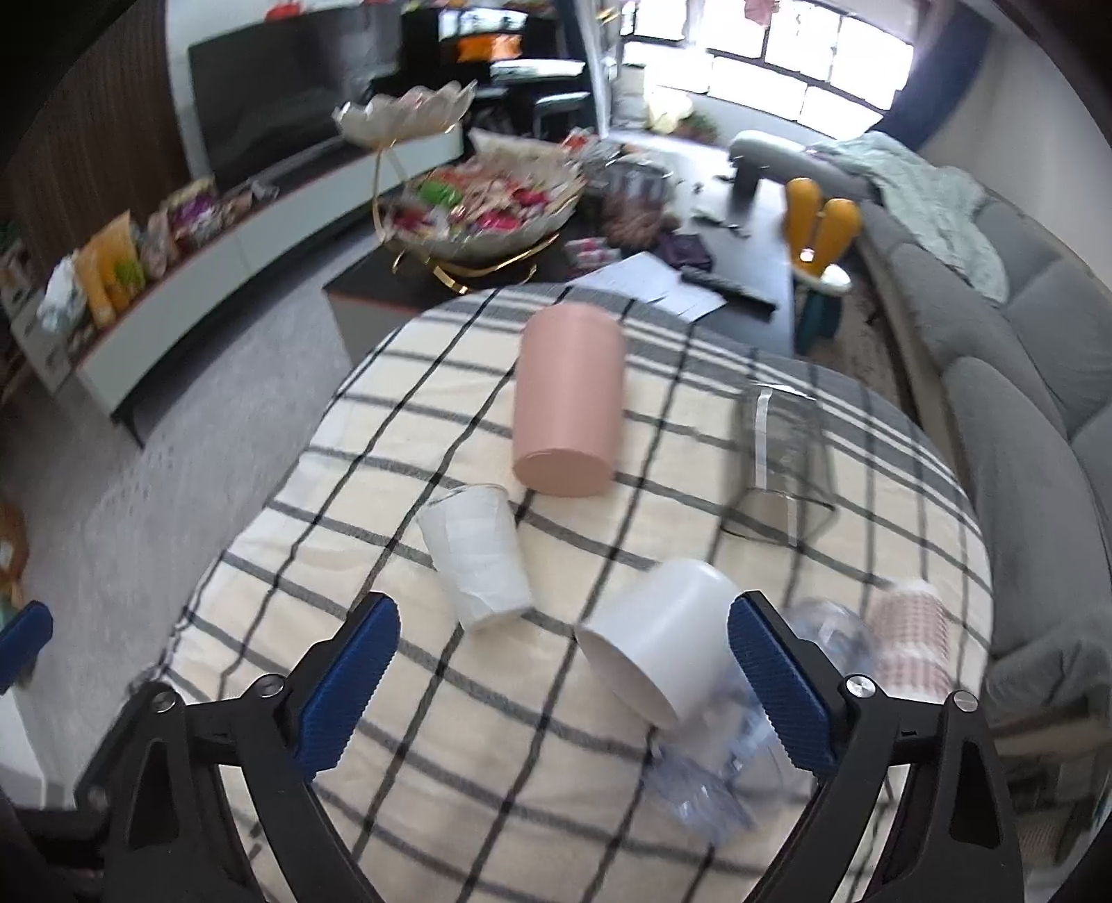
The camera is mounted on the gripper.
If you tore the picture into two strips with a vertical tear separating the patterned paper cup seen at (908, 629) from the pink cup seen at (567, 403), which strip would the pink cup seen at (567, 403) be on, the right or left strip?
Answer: Left
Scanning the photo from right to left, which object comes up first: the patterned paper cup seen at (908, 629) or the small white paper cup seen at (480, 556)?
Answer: The patterned paper cup
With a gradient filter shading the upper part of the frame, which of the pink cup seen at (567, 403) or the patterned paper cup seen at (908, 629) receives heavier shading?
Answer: The pink cup
